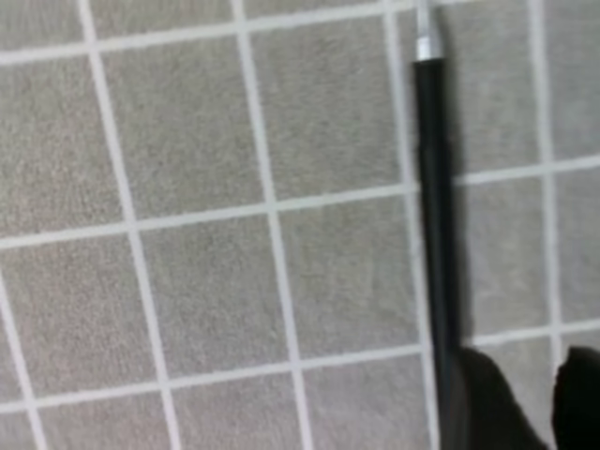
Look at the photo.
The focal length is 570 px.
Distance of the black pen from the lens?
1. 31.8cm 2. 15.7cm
2
